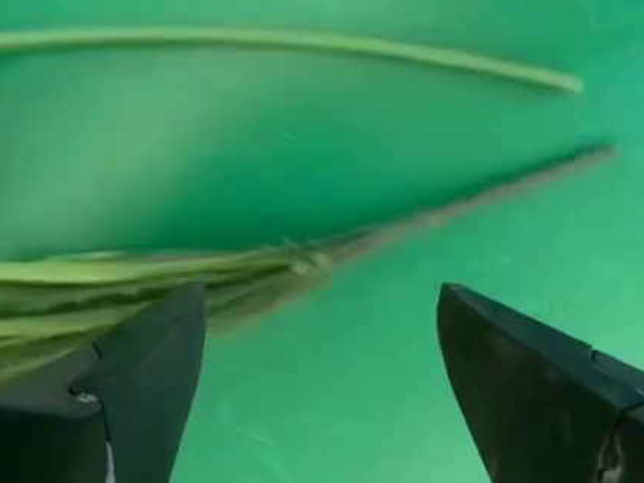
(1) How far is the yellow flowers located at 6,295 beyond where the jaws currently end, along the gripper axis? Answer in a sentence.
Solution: Depth-wise, along the approach, the yellow flowers located at 6,295 lies in front of the fingers by 3.1 cm.
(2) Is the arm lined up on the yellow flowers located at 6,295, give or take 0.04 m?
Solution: No
